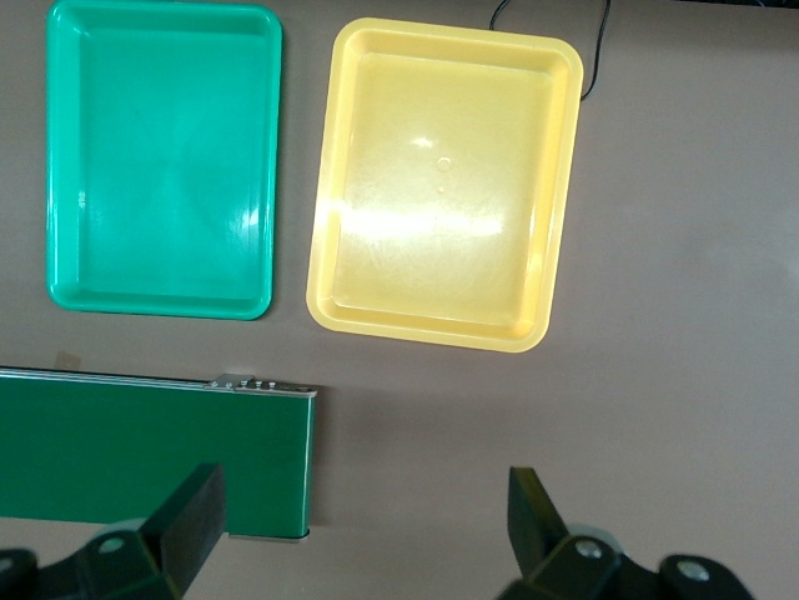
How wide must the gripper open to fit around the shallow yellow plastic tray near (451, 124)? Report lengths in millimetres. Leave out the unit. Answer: 261
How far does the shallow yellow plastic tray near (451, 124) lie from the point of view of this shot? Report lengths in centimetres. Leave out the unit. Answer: 53.7
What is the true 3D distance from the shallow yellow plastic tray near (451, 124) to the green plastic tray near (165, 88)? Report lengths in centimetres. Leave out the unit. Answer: 32.4
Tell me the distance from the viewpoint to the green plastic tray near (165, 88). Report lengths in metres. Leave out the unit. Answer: 0.540
